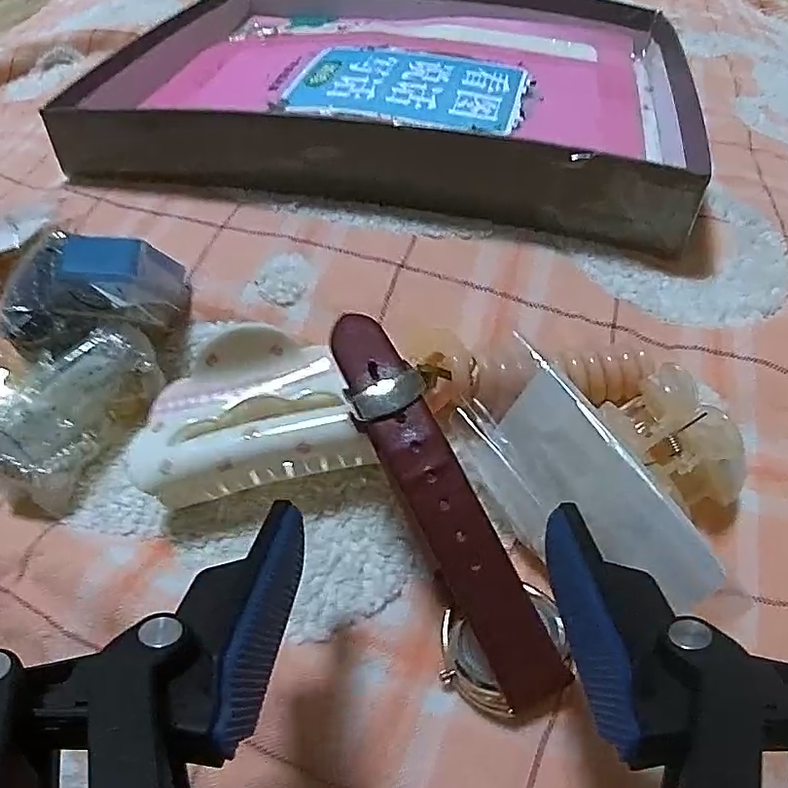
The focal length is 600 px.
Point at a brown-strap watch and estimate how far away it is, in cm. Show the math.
Position in the image: (476, 571)
Opposite edges: (417, 523), (474, 494)
Span in pixels = √((474 - 417)² + (523 - 494)²) = 64 px
Real span ≈ 1.3 cm
Distance from the camera = focal length · real span / span in pixels = 600 · 1.3 / 64 = 12.2 cm
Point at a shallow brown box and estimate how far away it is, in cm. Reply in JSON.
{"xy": [514, 180], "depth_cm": 20.7}
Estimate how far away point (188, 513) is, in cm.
16.1
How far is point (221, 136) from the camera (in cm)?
21.9
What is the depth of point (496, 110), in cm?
28.2
